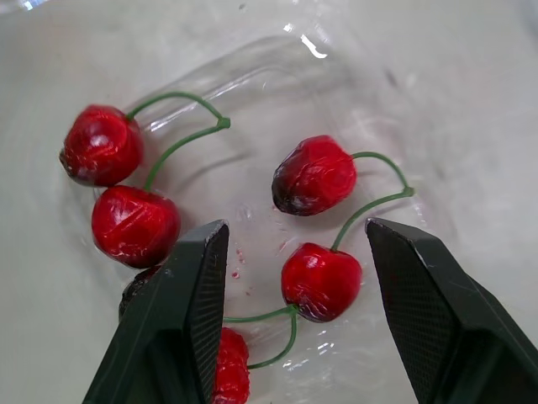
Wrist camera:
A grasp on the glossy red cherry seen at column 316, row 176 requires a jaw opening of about 3.1 cm.
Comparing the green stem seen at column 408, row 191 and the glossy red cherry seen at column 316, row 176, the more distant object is the green stem.
